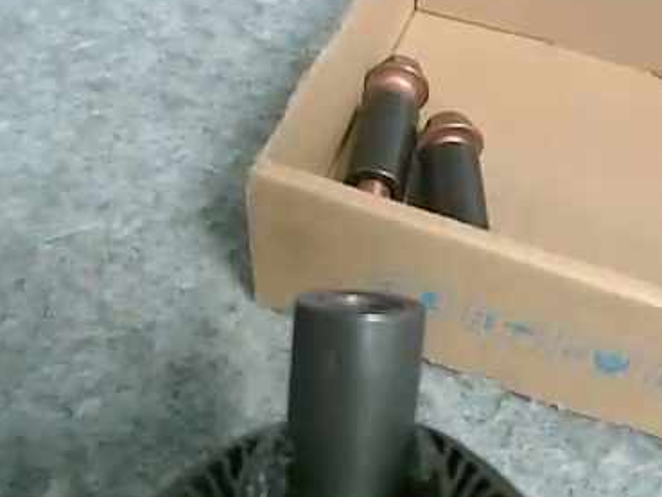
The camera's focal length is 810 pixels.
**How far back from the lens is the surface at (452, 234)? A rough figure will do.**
170 mm.

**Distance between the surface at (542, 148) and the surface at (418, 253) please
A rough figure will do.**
102 mm.

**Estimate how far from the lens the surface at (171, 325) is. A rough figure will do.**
212 mm.

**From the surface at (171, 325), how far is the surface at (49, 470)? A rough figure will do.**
45 mm.

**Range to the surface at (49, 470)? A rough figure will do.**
186 mm.

